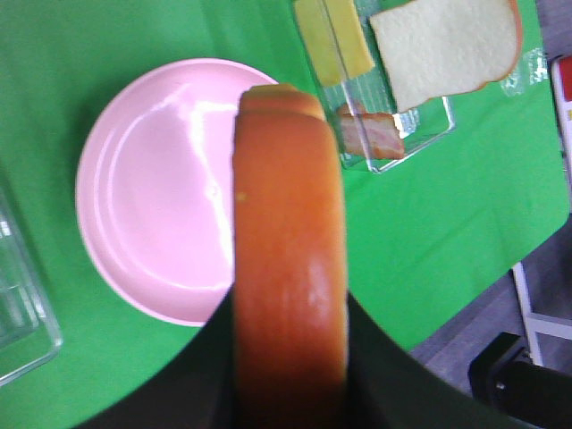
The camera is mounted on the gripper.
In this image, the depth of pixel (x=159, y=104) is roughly 34 cm.
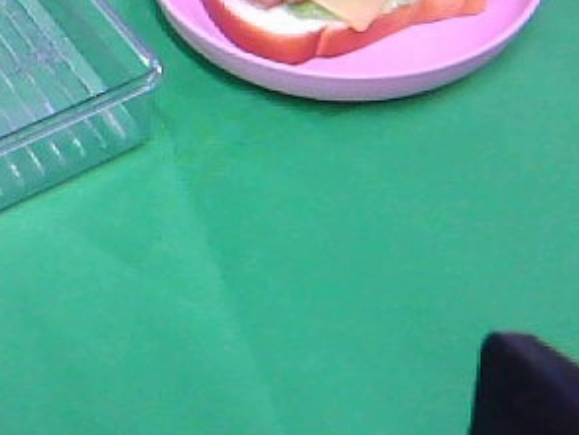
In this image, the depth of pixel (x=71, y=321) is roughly 40 cm.
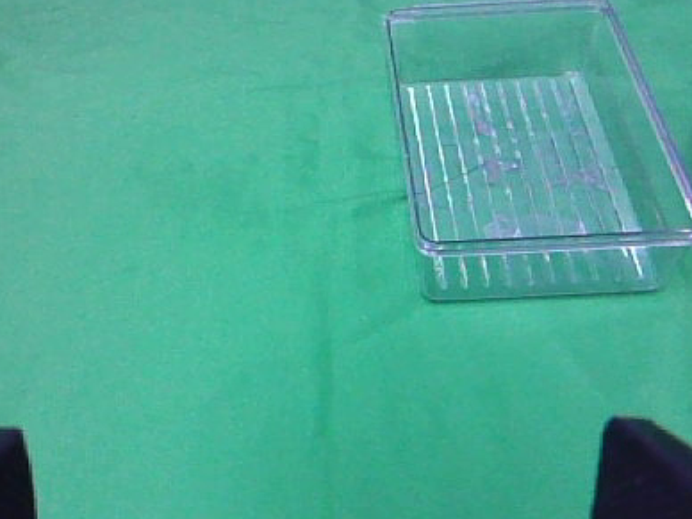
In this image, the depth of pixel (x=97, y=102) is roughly 55 cm.
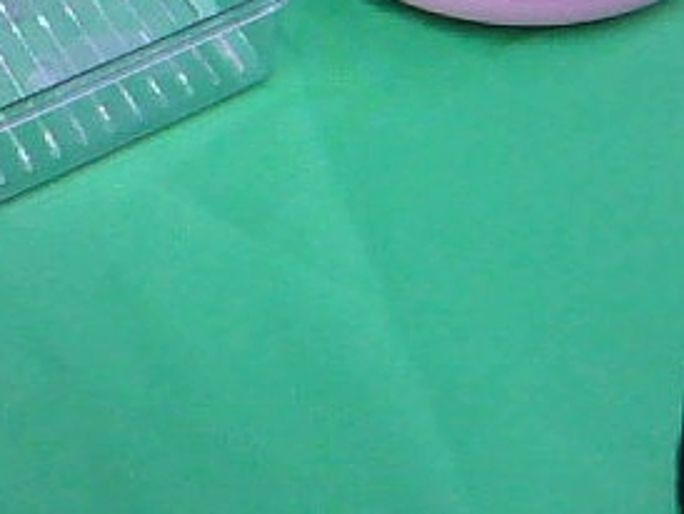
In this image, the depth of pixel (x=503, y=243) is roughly 43 cm.
